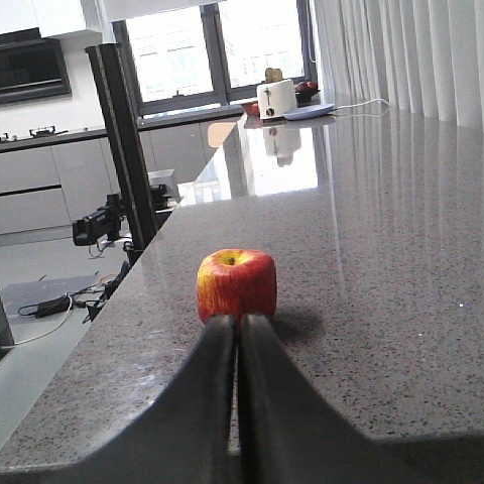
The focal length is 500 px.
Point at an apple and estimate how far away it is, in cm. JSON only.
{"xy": [235, 277], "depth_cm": 38.0}
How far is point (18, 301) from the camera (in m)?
3.04
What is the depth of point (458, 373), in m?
0.32
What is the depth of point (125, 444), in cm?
7.0
